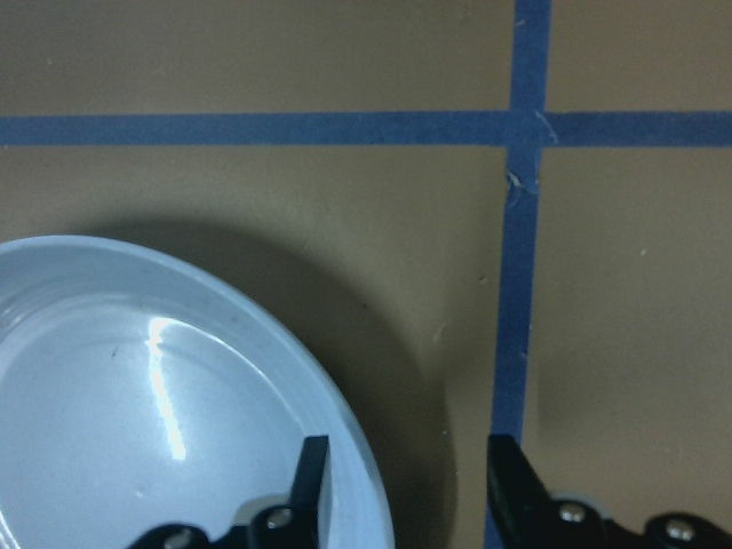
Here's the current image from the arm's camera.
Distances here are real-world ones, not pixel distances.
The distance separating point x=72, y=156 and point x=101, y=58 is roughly 3 centimetres.
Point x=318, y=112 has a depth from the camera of 17 centimetres.
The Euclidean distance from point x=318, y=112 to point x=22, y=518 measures 20 centimetres.
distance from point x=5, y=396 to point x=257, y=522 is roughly 15 centimetres
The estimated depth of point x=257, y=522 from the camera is 11 centimetres.
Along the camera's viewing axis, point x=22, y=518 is 22 centimetres out.
